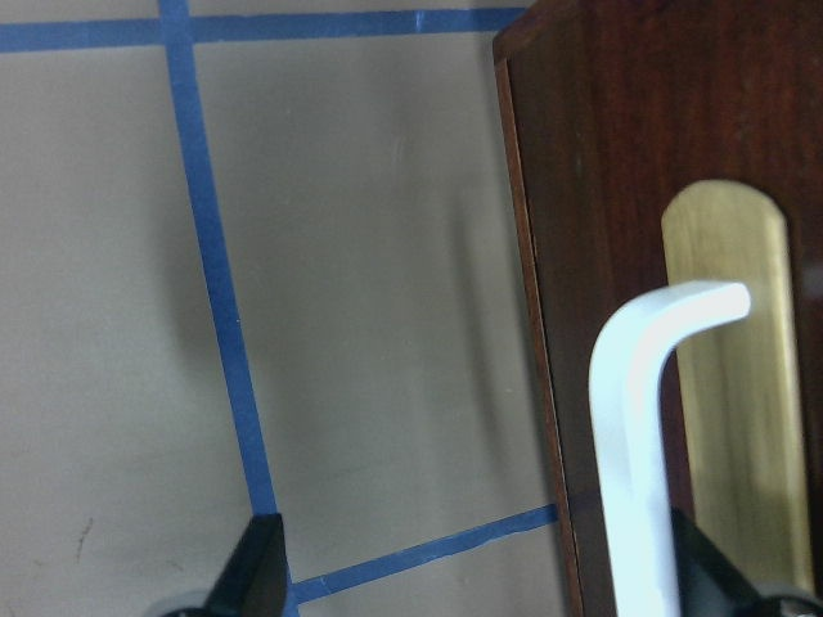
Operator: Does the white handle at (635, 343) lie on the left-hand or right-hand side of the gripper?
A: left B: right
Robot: B
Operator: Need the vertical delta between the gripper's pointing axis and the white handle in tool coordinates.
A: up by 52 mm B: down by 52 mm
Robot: A
